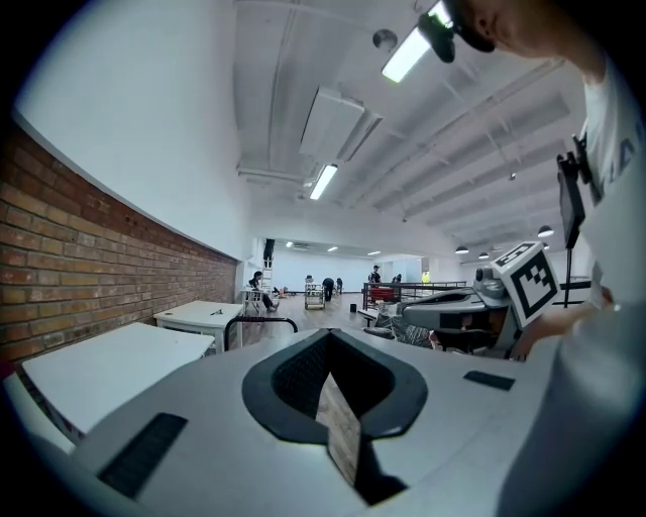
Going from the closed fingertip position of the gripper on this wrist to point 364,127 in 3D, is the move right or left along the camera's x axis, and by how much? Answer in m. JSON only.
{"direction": "right", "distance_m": 0.448}

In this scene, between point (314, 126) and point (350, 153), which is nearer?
point (314, 126)

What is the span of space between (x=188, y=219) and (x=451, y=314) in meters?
1.615

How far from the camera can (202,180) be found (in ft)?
3.682

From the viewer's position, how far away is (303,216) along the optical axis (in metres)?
3.944

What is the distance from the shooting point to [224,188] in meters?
1.726

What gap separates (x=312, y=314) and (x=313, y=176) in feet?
11.192

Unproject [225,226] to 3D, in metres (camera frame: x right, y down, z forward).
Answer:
(-1.464, -0.439, 1.993)

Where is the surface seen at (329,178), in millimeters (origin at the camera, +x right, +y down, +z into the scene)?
(78, -1347, 2447)

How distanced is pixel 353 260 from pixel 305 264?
1.765 meters

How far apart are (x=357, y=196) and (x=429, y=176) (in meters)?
1.799

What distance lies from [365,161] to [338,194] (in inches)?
51.43

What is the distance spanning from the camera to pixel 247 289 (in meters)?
3.441

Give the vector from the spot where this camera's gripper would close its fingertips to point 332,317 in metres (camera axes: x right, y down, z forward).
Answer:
(0.194, 1.576, 3.774)

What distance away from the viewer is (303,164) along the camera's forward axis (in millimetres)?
2634

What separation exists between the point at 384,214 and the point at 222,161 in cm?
434.4

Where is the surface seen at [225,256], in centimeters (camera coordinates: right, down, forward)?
(-182.7, 1.0, 251.3)

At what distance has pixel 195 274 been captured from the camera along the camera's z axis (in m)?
1.432

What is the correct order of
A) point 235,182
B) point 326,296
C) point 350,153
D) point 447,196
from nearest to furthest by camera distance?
point 350,153, point 235,182, point 447,196, point 326,296

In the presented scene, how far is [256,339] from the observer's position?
2245mm

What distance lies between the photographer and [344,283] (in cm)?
524.8

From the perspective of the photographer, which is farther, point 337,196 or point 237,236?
point 337,196

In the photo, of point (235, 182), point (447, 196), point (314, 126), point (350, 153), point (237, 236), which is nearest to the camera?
point (314, 126)

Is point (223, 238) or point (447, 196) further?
point (447, 196)

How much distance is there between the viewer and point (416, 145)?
2018 millimetres

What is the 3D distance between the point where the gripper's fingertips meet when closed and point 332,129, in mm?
1983

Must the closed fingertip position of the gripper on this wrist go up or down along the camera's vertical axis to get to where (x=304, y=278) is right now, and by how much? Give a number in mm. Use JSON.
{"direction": "down", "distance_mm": 694}
